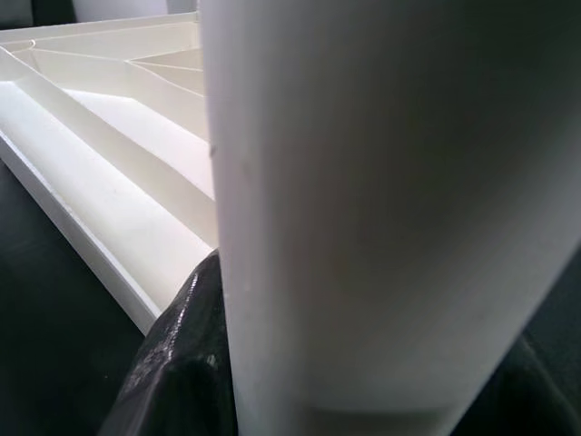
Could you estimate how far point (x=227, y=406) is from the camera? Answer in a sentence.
Measured from the camera, point (x=227, y=406) is 2 inches away.
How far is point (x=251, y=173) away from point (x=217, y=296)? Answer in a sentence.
The direct distance between point (x=251, y=173) and point (x=217, y=296) works out to 1 inch.
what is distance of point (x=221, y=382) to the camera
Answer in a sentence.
From where the picture was taken, point (x=221, y=382) is about 2 inches away.
